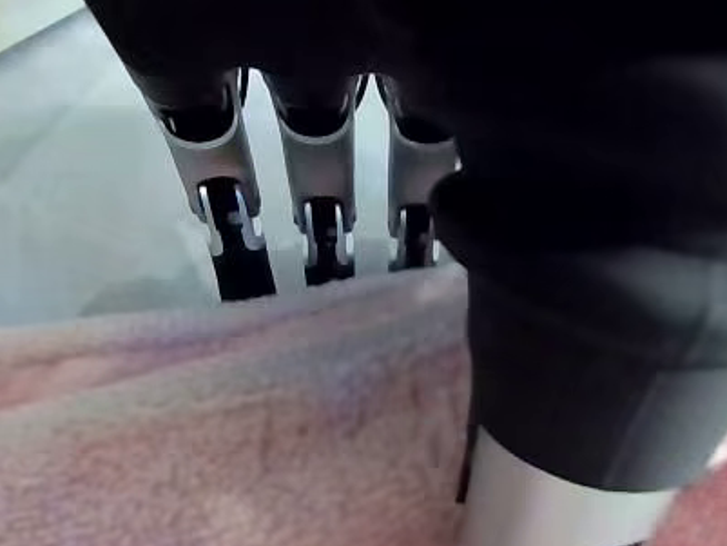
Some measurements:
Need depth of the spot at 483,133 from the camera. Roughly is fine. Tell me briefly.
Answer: Depth: 6 cm.
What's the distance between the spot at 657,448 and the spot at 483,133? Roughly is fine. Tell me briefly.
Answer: They're about 4 cm apart.
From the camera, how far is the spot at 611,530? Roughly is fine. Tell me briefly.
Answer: It's 7 cm away.
